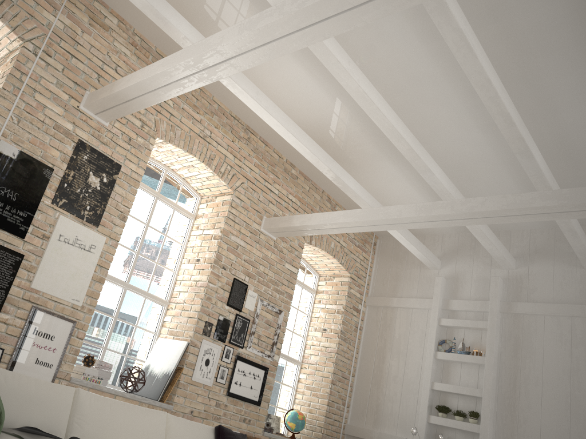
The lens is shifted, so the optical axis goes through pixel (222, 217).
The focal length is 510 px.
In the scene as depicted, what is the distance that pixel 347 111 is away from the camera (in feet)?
21.2

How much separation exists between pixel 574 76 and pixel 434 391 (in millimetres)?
5005

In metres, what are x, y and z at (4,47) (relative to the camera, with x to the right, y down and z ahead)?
(-2.27, -1.76, 5.30)

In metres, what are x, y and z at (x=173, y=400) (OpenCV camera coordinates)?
(-0.59, 2.19, 6.08)

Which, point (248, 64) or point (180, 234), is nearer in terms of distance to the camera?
point (248, 64)

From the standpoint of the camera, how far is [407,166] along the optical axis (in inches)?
287

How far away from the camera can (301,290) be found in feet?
29.9

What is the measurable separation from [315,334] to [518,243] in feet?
11.7

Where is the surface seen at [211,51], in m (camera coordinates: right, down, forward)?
(-0.09, -1.33, 4.09)

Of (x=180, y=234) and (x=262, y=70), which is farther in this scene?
(x=180, y=234)

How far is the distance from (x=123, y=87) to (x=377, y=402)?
6573 millimetres

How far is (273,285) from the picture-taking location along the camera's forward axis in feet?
24.6

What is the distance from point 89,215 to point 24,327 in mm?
1308

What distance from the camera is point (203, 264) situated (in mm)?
6825

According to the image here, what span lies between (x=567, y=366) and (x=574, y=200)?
3.37 metres

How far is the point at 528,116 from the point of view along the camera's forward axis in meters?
5.70

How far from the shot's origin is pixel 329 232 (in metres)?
6.88

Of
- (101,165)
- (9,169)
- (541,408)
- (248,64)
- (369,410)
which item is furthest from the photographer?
(369,410)

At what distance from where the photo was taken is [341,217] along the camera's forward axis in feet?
21.4

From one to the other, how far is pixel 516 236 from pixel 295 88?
457 cm

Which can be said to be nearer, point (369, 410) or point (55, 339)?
point (55, 339)

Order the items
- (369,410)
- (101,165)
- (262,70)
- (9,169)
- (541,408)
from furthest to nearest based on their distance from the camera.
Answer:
(369,410)
(541,408)
(262,70)
(101,165)
(9,169)

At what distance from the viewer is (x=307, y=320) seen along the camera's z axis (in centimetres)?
917
